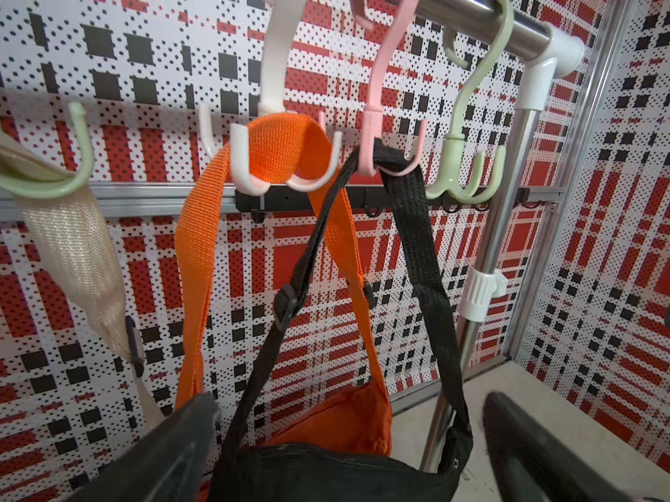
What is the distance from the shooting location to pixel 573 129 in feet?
2.095

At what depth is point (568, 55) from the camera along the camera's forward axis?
220 millimetres

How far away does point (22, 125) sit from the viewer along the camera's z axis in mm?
263

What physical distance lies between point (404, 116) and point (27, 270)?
1.623ft

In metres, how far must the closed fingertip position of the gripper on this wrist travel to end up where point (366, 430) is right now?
0.285

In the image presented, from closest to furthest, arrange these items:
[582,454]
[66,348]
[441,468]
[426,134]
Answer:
[441,468] < [66,348] < [426,134] < [582,454]

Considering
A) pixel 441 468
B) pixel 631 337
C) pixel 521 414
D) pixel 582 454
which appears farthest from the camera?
pixel 631 337

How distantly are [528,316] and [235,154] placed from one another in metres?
0.913

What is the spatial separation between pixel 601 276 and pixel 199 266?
854 millimetres

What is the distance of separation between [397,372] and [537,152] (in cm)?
58.1

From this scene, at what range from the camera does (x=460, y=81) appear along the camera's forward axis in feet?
1.510

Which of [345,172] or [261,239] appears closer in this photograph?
[345,172]

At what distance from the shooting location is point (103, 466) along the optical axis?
427 mm

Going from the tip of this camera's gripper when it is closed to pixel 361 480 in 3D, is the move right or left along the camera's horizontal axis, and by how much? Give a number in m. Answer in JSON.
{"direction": "right", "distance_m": 0.021}

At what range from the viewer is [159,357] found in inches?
15.98

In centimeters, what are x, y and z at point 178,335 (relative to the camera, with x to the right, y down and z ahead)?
(-21.8, 11.1, 40.6)

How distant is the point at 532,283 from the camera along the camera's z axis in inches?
29.95

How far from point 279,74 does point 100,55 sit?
0.786ft

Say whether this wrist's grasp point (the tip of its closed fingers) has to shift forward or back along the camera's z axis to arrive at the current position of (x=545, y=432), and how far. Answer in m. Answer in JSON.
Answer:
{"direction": "back", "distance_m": 0.024}

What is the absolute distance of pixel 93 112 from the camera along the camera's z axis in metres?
0.279

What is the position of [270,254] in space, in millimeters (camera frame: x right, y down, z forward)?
(-94, 5, 422)

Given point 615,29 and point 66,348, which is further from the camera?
point 615,29

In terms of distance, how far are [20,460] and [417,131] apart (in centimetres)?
68.3

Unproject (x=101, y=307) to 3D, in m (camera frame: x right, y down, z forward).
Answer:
(-0.141, 0.032, 0.178)

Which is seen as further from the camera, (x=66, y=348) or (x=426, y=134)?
(x=426, y=134)

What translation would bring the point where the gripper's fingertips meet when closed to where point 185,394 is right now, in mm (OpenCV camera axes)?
(-99, 36, 89)

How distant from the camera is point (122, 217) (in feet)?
0.960
